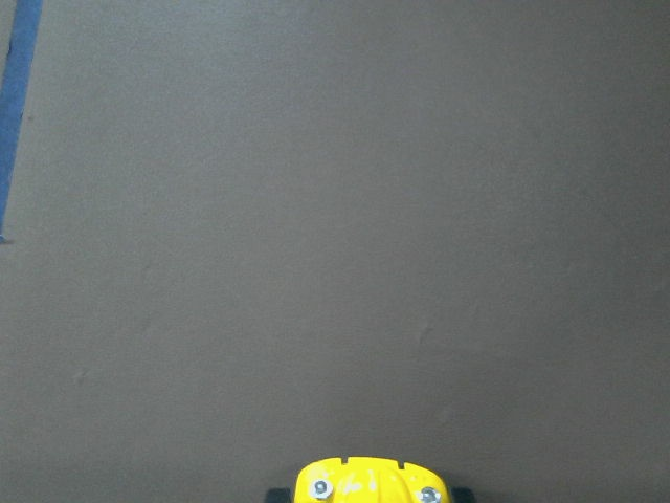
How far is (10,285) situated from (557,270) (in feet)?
0.682

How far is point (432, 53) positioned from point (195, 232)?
0.395 feet

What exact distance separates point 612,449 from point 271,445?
126mm

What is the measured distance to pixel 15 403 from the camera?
17.6 cm

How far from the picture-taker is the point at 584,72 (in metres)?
0.202

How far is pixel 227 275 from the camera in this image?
185mm

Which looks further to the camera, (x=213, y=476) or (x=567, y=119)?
(x=567, y=119)

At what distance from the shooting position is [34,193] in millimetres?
187

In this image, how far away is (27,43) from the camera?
195 mm

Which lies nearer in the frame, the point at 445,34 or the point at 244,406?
the point at 244,406

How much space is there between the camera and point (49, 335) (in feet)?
0.589

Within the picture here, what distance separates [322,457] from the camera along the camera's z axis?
0.177 m

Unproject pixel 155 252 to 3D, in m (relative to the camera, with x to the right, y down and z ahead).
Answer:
(-0.068, -0.001, 0.185)

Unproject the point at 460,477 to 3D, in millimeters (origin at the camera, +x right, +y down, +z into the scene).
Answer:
(45, 81, 177)

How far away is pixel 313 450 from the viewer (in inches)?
6.96

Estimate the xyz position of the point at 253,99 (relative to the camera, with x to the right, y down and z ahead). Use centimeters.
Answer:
(-3.3, -6.2, 19.5)

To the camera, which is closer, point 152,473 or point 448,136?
point 152,473

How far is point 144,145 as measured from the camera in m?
0.191

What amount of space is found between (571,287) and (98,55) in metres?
0.209

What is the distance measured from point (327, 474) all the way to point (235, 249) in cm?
8.6

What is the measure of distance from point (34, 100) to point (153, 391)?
124mm
